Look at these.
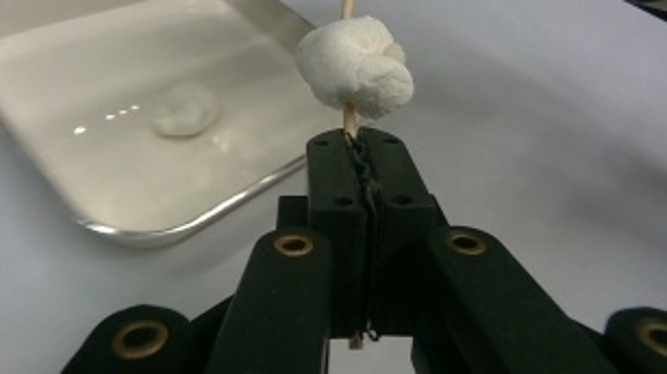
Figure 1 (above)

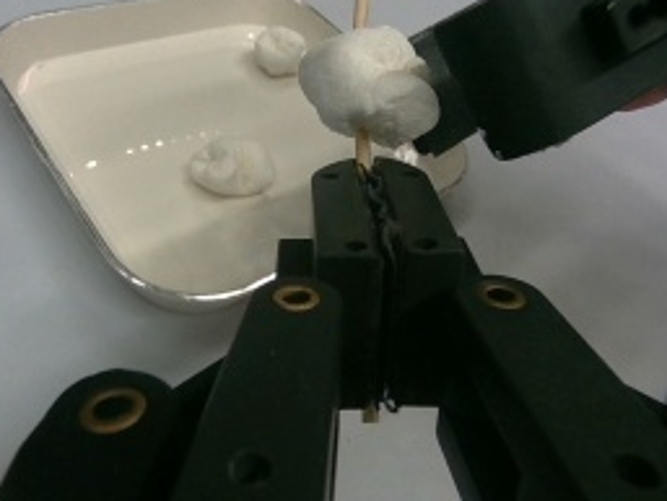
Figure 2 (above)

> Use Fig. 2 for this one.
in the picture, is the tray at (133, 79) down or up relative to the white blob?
up
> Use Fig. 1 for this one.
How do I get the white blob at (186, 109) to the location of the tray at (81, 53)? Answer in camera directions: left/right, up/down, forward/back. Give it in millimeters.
53 to the left / 28 up / 14 forward
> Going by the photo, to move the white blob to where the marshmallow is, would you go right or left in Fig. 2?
right
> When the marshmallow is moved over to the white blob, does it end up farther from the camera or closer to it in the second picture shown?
farther
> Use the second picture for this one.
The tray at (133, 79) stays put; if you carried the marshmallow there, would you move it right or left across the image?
left
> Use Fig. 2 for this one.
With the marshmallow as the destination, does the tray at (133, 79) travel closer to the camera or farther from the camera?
closer
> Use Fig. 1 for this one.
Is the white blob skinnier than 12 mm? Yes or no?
No.
